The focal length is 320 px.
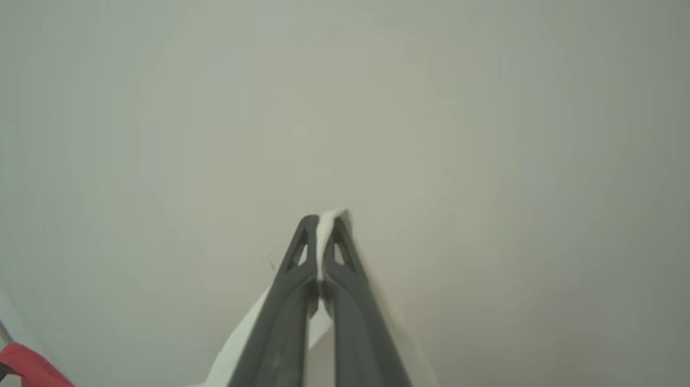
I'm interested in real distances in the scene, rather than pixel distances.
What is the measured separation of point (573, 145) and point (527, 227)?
6.5 centimetres

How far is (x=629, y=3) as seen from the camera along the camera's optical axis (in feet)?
0.823

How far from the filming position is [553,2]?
26.2cm

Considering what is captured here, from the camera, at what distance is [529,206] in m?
0.234

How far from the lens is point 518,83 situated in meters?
0.228

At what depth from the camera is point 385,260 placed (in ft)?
0.958

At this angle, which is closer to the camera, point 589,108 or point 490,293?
point 589,108

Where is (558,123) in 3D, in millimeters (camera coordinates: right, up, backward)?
(143, 47, -216)

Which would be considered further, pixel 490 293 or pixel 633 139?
pixel 490 293

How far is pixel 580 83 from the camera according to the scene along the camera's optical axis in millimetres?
226

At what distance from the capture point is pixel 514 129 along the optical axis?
226 millimetres

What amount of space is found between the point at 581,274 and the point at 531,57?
0.538ft

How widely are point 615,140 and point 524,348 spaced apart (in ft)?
0.570

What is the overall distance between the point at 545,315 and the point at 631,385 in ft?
0.265

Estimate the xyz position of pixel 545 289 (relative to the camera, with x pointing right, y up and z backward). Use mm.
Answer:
(152, -73, -245)

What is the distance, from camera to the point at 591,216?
0.723ft

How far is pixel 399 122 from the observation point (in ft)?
0.850

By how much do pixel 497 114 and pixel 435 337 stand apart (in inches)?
7.94

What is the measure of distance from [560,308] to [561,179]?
101 mm

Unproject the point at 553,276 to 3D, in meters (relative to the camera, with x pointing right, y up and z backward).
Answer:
(0.155, -0.062, -0.240)
